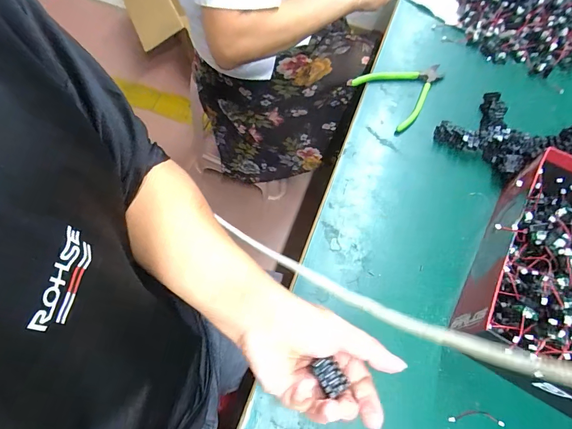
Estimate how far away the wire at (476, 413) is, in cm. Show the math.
Edge pixels: (447, 418), (505, 424)
True span parallel to the image plane ≈ 5.9 cm
Apparent span = √((505 - 447)² + (424 - 418)²) = 58 px
Focal length ≈ 360 px
Depth = focal length × true span / apparent span = 360 × 5.9 / 58 = 36.6 cm
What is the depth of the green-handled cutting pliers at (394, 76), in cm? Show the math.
Edge pixels: (347, 85), (442, 76)
True span parallel to the image plane ≈ 14.6 cm
Apparent span = √((442 - 347)² + (85 - 76)²) = 95 px
Depth = focal length × true span / apparent span = 360 × 14.6 / 95 = 55.3 cm
